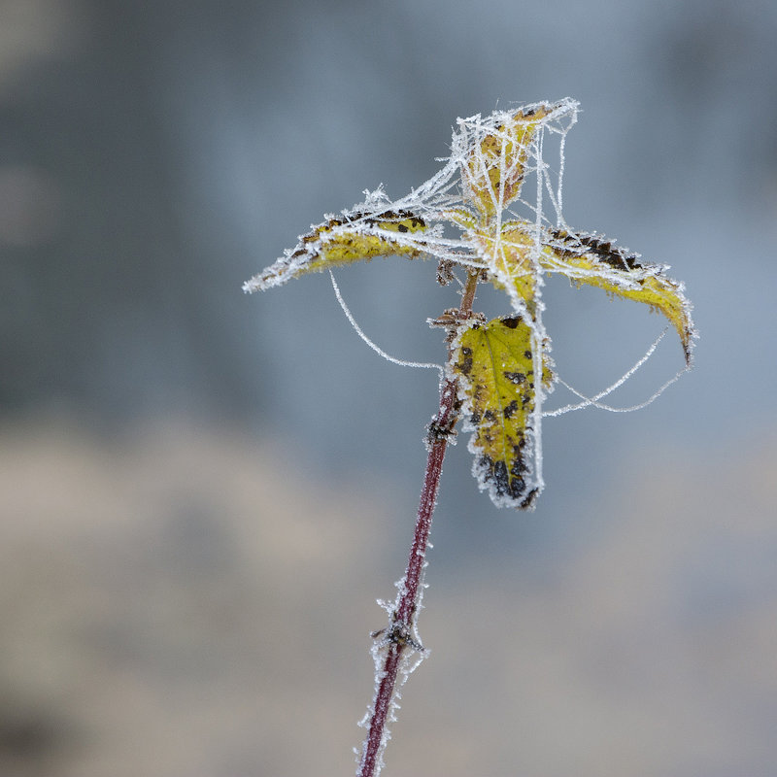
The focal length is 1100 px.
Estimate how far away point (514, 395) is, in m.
0.208
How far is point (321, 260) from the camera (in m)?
0.207
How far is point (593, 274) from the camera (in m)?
0.213
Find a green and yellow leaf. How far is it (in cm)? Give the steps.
Pixel: (499, 405)
Edge pixels: (489, 321), (511, 506)
Apparent span = √((511 − 489)² + (506 − 321)²) = 186 px
Real span ≈ 3.5 cm
Depth = focal length × real span ÷ apparent span = 1100 × 3.5 ÷ 186 = 20.7 cm
